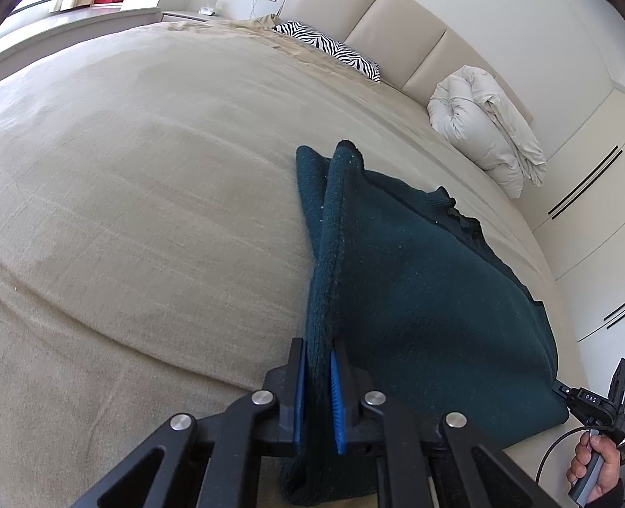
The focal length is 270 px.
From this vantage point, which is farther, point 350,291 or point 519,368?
point 519,368

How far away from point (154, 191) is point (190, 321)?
3.05 inches

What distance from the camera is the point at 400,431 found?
5.9cm

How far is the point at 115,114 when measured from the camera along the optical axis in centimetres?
14.4

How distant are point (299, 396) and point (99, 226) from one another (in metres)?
0.117

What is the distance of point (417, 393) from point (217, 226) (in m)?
0.149

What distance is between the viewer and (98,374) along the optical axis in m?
0.067

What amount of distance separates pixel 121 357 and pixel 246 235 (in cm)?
8.9

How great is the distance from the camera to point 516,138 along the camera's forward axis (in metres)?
0.920

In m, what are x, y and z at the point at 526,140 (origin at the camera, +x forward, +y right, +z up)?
(0.918, 1.039, 0.585)

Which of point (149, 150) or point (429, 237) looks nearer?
point (149, 150)

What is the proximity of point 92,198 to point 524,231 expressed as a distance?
1.273 meters

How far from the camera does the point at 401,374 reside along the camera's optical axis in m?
0.139

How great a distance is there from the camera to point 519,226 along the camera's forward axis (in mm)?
827

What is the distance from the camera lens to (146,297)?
9.5 cm

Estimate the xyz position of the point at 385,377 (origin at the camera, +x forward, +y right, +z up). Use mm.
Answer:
(132, 40, -66)

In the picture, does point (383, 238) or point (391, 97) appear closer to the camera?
point (383, 238)

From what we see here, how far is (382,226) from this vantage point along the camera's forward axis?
0.209 meters

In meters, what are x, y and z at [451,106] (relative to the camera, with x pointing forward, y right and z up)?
(1.094, 0.704, 0.772)

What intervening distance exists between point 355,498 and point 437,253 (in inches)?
8.01

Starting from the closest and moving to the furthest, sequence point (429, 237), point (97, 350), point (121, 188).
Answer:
point (97, 350)
point (121, 188)
point (429, 237)

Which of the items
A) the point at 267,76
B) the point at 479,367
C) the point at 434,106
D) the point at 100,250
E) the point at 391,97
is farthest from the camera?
the point at 434,106

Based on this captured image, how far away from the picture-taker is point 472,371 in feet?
0.569
